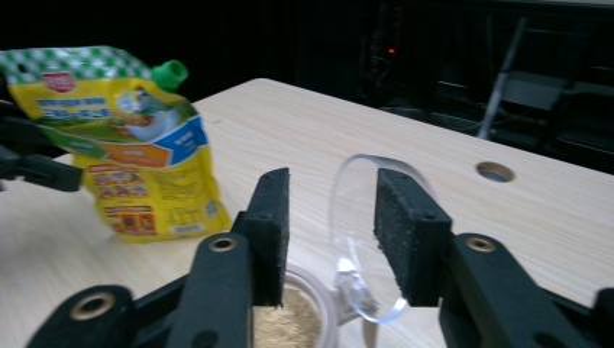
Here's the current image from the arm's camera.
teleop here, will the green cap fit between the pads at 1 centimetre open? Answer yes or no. no
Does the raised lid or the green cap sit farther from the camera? the green cap
